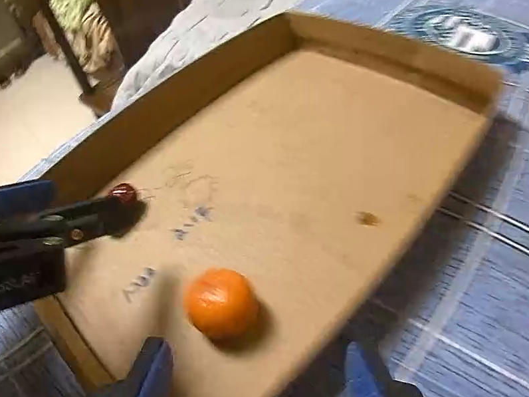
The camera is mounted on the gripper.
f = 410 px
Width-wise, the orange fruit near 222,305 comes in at 3.0cm.
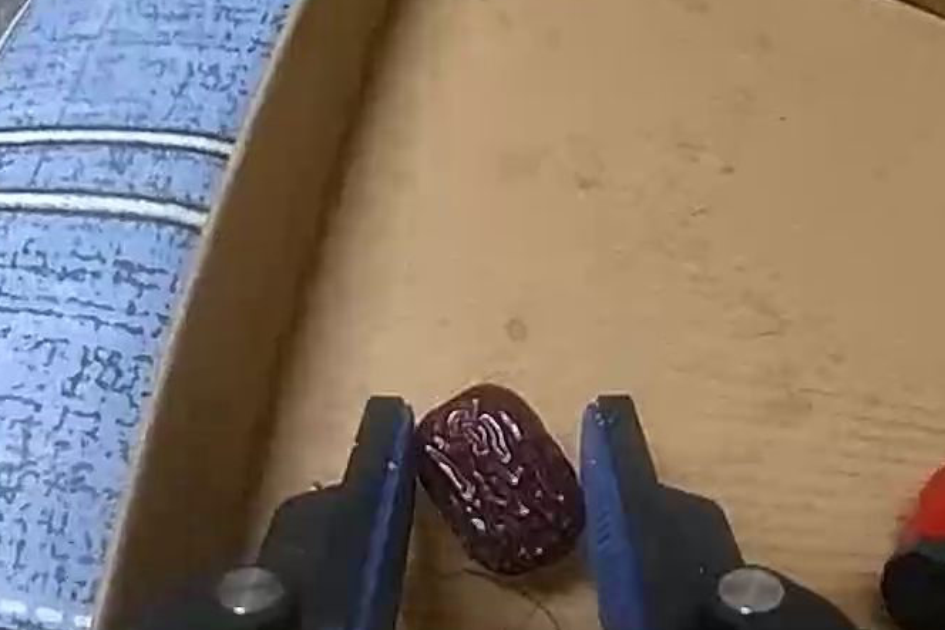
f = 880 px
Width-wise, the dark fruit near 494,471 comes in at 1.8cm.
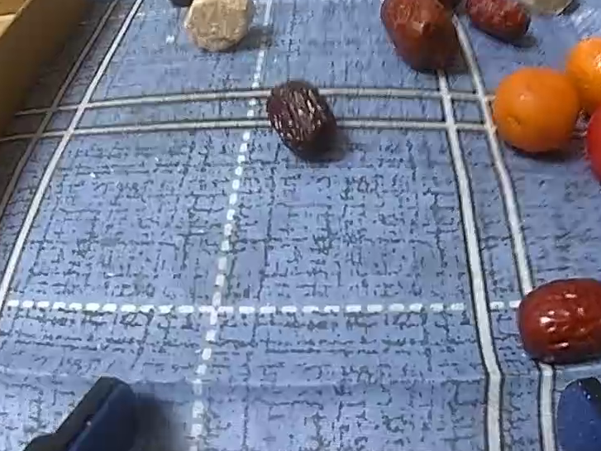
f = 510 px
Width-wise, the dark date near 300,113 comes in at 1.8cm.
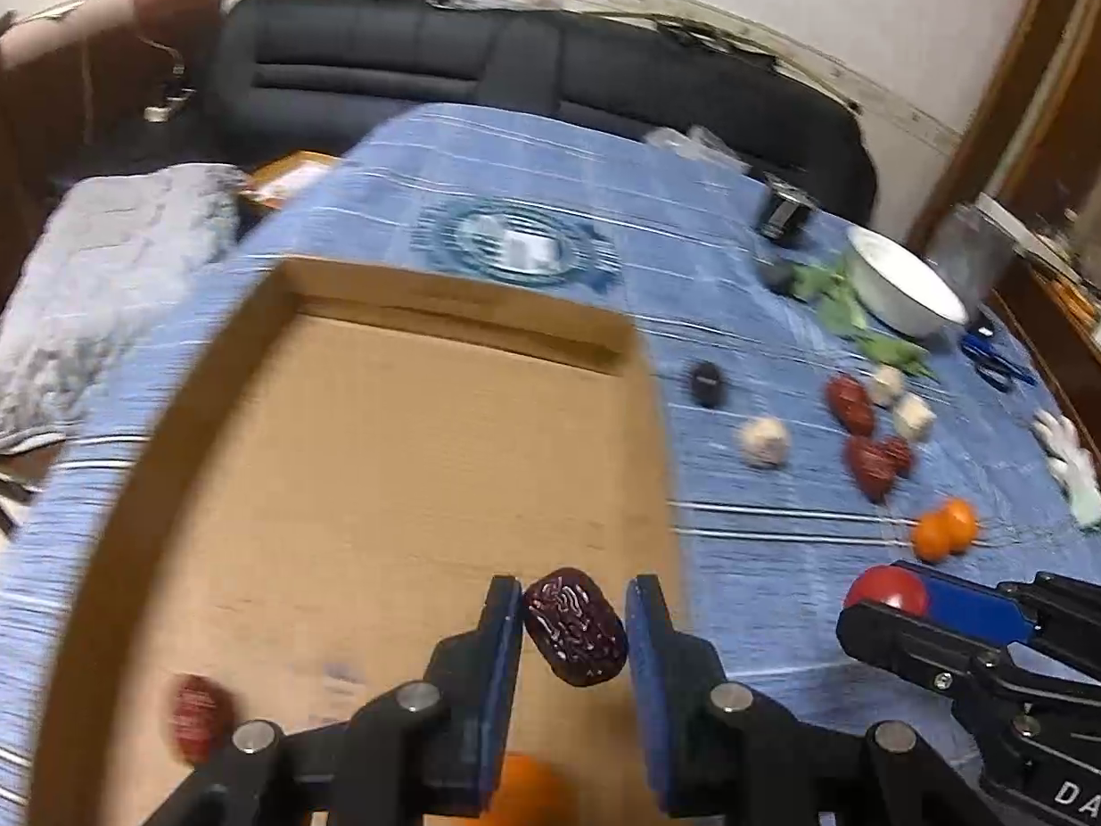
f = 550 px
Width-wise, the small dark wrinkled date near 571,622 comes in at 1.8cm.
